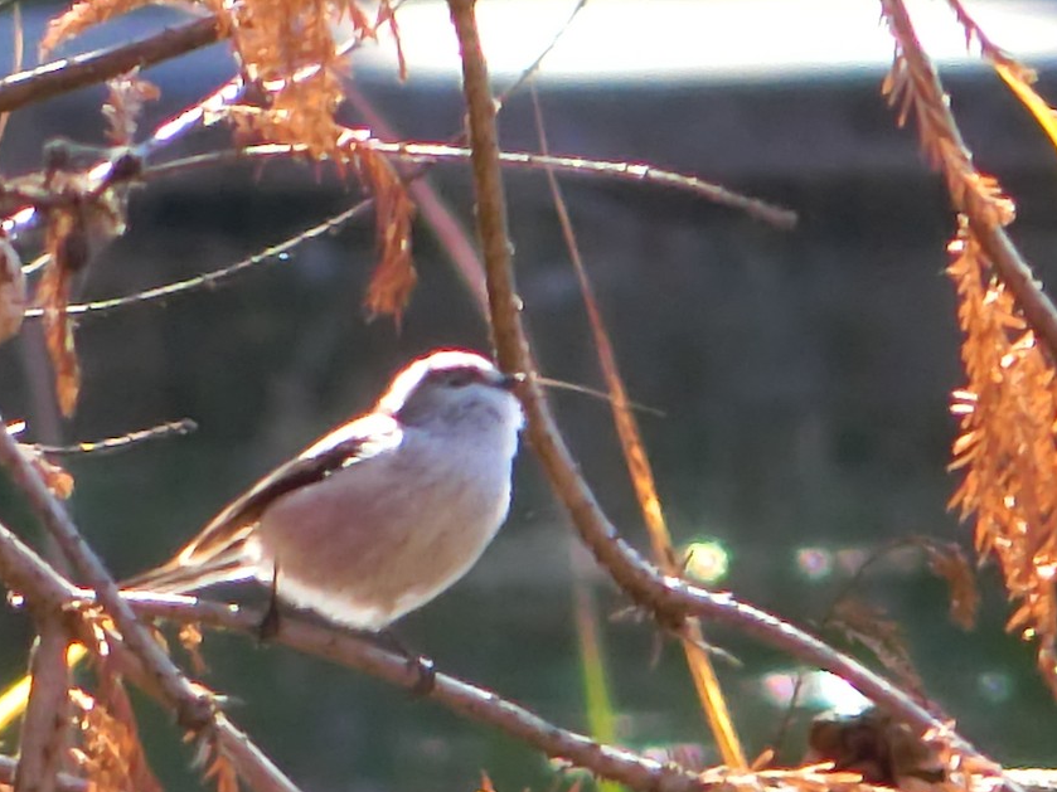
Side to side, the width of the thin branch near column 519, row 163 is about 0.3 cm.
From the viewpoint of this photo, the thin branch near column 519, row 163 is 63.2 cm away.
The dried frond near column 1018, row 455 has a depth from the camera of 56.8 cm.
